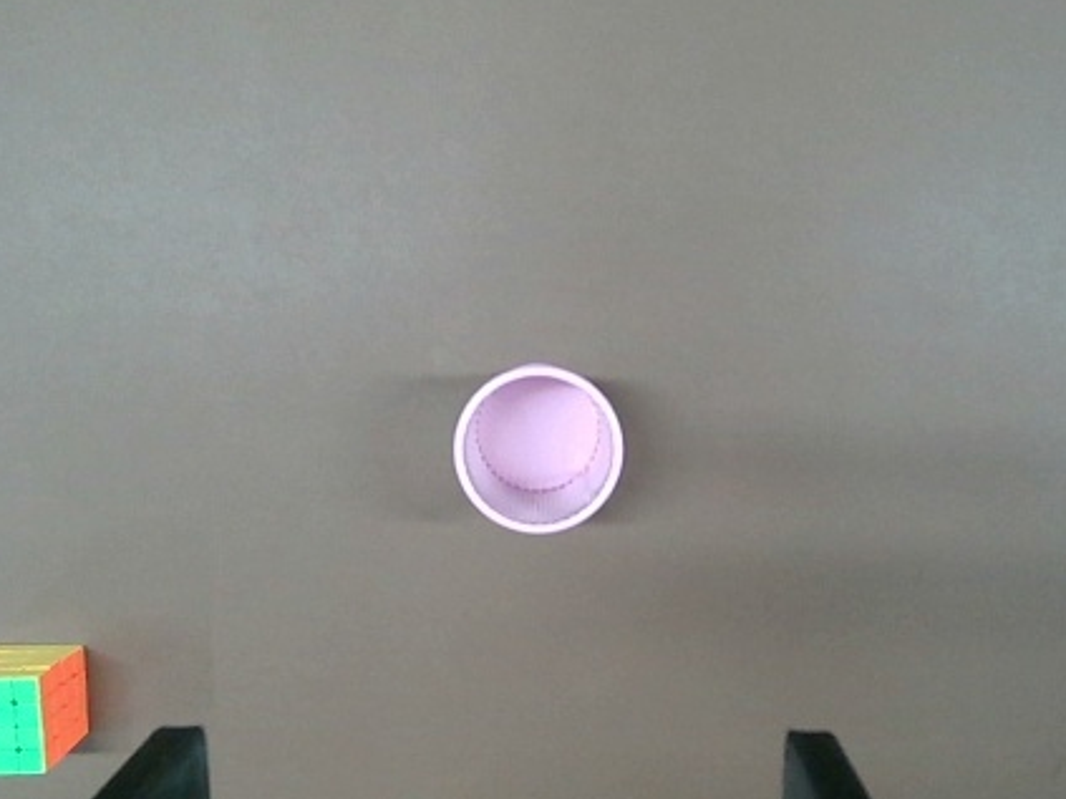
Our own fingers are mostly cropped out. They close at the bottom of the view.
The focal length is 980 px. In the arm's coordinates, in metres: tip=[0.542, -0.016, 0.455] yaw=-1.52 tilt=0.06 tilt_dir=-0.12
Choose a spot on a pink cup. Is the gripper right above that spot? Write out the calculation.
Pink cup: at (538, 449)
Spot straight below the gripper: (535, 513)
Gap right in the picture ≈ 0.002 m
Gap up in the picture ≈ 0.031 m
Picture right, in the arm's axes = (cos(yaw), sin(yaw)) = (cos(-1.52), sin(-1.52)) = (0.051, -0.999)
Picture up, in the arm's axes = (-sin(yaw), cos(yaw)) = (0.999, 0.051)
Move = gap right × picture right + gap up × picture up = 0.002 × (0.051, -0.999) + 0.031 × (0.999, 0.051) = (0.031, 0.000) m
Target = tip + move = (0.542, -0.016) + (0.031, 0.000) = (0.573, -0.016) m
Distance to move = √(0.031² + 0.000²) = 0.031 m
Lined up (within 0.02 m)? 0.031 ≥ 0.02, so no
